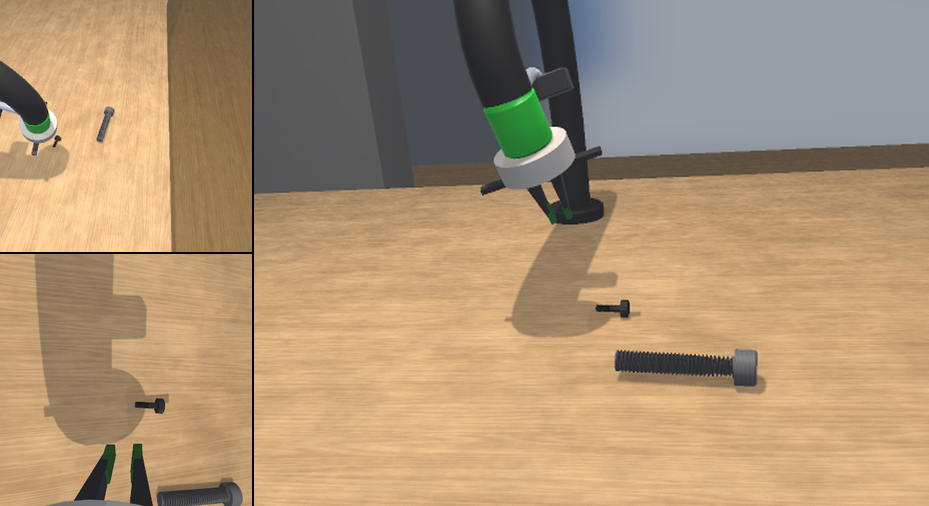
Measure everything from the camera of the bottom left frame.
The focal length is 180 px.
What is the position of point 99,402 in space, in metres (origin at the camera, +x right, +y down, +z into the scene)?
(-0.030, 0.027, 0.226)

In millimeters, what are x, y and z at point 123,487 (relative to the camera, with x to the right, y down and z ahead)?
(-1, 140, 244)

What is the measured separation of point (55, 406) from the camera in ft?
0.72

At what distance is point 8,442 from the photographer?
217mm

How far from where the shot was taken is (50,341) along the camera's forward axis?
21.1 cm

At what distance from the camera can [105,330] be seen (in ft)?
0.72

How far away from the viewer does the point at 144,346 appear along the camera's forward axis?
0.23 metres

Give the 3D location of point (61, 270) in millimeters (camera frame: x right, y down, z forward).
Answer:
(-66, -116, 205)

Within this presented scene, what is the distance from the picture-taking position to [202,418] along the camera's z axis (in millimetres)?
251

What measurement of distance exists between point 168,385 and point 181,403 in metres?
0.03

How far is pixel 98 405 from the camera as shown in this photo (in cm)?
22.7

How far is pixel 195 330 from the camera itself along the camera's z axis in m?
0.23

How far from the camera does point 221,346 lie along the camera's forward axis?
243 millimetres
